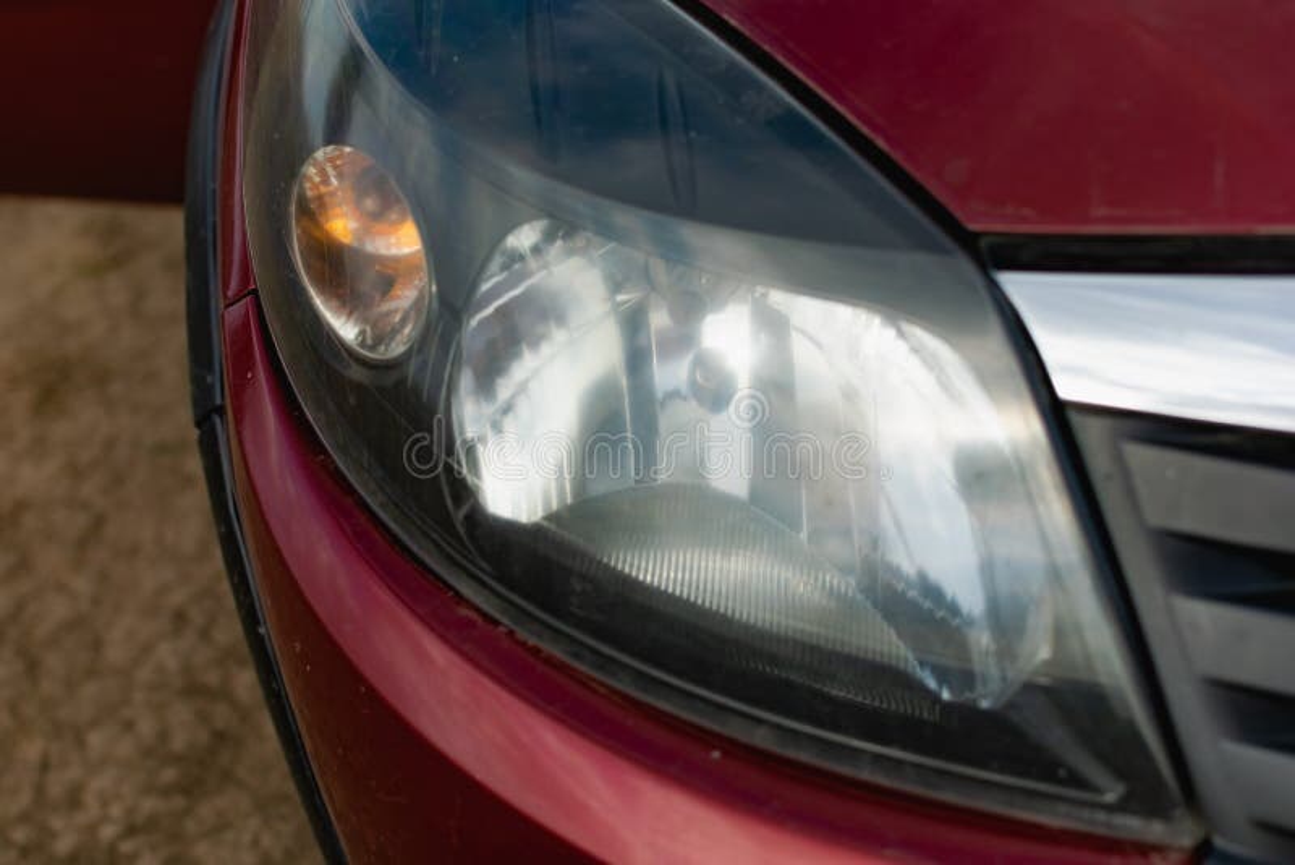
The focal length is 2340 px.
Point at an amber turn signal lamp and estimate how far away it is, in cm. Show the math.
Position in the image: (360, 253)
Opposite edges: (327, 146), (394, 358)
Span in pixels = sqrt((394 - 327)^2 + (358 - 146)^2) = 222 px
True span ≈ 8.8 cm
Depth = focal length * true span / span in pixels = 2340 * 8.8 / 222 = 92.8 cm
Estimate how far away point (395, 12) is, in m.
0.94
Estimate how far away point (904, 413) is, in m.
0.84
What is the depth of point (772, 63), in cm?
88.0
